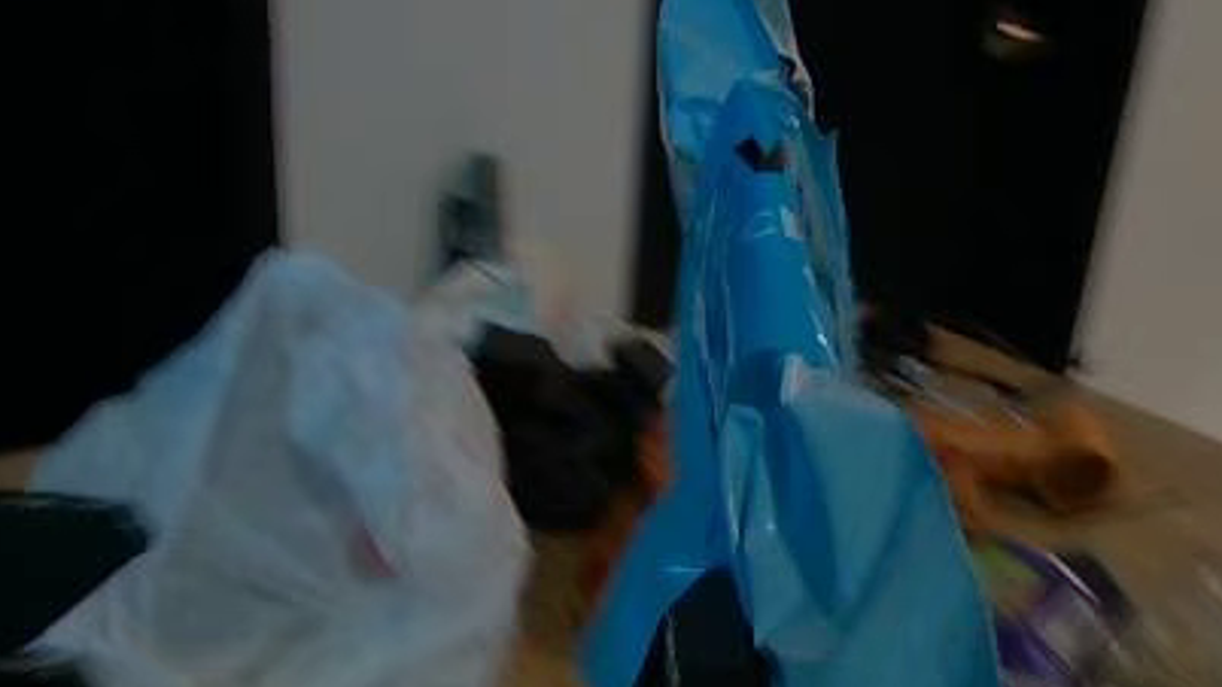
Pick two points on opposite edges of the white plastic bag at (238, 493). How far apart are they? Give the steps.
Actual size: about 15.7 cm
Opposite edges: (65, 440), (518, 581)
Apparent size = sqrt((518 - 65)^2 + (581 - 440)^2) = 474 px
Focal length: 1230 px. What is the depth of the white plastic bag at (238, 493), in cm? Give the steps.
Depth = focal length * actual size / apparent size = 1230 * 15.7 / 474 = 40.7 cm
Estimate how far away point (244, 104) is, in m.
0.92
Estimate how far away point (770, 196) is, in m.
0.13
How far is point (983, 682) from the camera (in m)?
0.07
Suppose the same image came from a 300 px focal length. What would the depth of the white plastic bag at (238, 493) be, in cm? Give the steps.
Depth = focal length * actual size / apparent size = 300 * 15.7 / 474 = 9.9 cm
